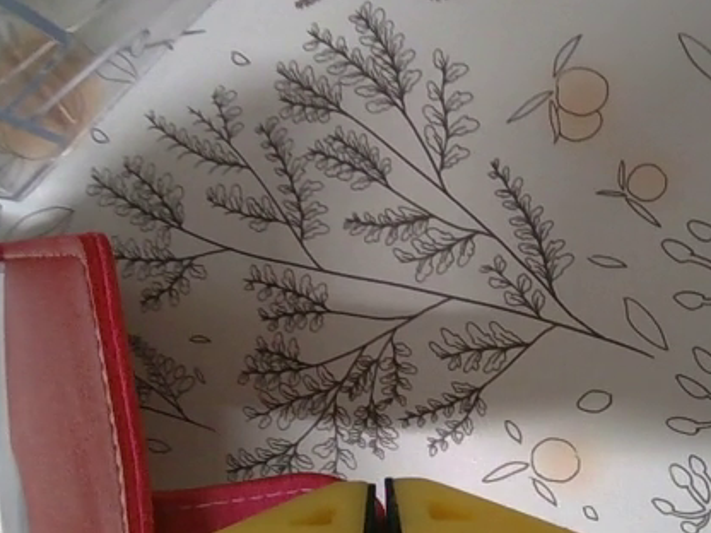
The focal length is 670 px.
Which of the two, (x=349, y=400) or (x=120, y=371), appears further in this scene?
(x=349, y=400)

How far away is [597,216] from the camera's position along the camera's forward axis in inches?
4.79

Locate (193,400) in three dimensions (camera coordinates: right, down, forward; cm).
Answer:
(-3.6, 2.9, 14.8)

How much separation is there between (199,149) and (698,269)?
10.2 centimetres

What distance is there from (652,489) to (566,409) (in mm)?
21

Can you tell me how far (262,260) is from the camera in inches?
5.56

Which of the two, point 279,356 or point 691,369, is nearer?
point 691,369

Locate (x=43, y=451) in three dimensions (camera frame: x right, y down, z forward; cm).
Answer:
(-5.6, 3.3, 12.1)

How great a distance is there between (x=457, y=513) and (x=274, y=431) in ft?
0.23

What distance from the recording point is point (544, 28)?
0.399 feet

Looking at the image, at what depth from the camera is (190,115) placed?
14.3cm

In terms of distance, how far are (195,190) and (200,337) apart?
32mm

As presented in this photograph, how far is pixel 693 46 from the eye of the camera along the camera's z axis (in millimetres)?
115

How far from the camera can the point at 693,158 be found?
0.381 ft

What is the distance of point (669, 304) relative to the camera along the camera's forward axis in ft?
0.39

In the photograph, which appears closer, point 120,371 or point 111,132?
point 120,371

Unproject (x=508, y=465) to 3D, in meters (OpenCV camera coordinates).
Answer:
(0.030, 0.039, 0.130)

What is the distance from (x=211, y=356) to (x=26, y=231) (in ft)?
0.18

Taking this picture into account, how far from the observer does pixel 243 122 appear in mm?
140

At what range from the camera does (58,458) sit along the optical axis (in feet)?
0.39

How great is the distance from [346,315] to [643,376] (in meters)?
0.06
